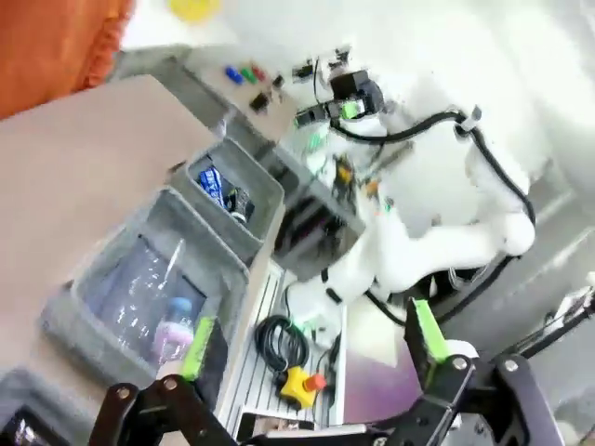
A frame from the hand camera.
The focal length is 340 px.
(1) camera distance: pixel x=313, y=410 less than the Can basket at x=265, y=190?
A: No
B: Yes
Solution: B
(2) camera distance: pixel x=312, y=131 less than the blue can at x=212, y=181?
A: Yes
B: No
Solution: B
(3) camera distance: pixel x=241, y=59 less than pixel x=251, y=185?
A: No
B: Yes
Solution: A
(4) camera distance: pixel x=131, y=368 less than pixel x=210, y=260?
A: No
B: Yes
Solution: B
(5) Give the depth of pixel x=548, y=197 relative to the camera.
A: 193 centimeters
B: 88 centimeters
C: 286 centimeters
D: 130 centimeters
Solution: C
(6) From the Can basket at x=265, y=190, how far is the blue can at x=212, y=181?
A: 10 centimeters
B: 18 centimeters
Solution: B
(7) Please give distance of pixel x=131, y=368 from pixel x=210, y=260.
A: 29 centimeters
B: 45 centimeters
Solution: A
